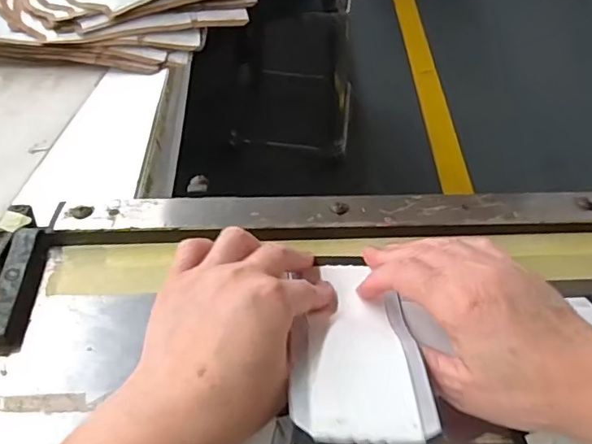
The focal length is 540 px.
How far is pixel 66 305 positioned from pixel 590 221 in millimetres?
366

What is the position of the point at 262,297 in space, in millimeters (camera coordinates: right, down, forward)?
(-18, 37, 272)

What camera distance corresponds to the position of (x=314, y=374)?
28.3cm

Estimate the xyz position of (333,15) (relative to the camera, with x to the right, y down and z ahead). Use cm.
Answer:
(9.2, -54.2, 141.0)

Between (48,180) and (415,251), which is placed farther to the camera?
(48,180)

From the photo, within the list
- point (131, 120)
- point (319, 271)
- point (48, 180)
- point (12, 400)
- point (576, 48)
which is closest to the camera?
point (12, 400)

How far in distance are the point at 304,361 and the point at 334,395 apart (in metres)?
0.026

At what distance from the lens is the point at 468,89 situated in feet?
8.460

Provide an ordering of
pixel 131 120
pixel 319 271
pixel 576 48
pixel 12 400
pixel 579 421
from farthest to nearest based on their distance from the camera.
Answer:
pixel 576 48 → pixel 131 120 → pixel 319 271 → pixel 12 400 → pixel 579 421

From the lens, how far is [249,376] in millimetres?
256

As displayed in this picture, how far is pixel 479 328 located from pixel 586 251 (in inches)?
6.25

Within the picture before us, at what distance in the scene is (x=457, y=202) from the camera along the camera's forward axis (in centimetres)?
40.9

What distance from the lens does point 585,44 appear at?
2.239 m

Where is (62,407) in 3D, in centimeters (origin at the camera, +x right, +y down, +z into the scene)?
(-13.2, 10.4, 30.4)

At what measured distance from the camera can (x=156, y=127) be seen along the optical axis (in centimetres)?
63.6

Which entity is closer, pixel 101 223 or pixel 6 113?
pixel 101 223

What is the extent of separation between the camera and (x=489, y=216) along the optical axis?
0.396 m

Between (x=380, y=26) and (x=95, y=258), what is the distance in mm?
2077

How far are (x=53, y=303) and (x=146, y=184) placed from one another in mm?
261

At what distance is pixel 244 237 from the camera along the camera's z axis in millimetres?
323

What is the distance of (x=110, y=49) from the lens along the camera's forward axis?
69.3cm

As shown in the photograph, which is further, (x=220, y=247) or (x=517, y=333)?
(x=220, y=247)
